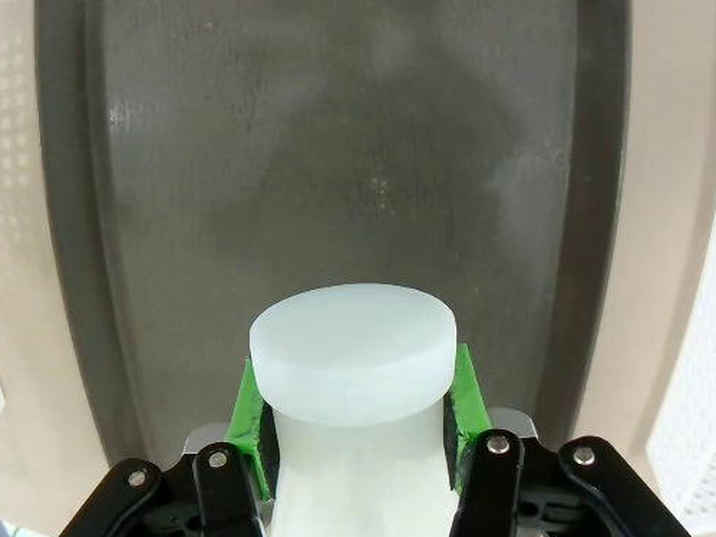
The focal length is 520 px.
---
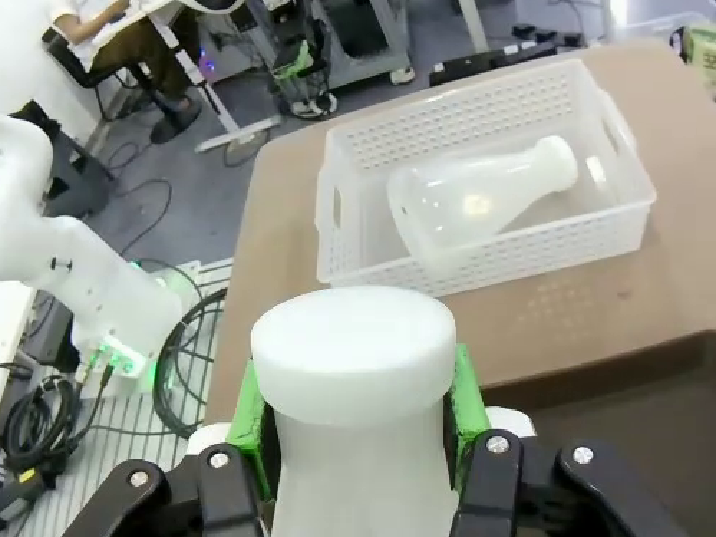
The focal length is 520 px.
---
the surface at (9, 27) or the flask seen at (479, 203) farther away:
The surface at (9, 27).
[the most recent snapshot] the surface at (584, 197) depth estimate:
46.6cm.
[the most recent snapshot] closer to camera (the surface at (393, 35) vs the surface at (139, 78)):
The surface at (393, 35).
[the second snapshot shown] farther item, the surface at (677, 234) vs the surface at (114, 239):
The surface at (114, 239).
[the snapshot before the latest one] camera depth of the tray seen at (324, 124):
24.4cm.
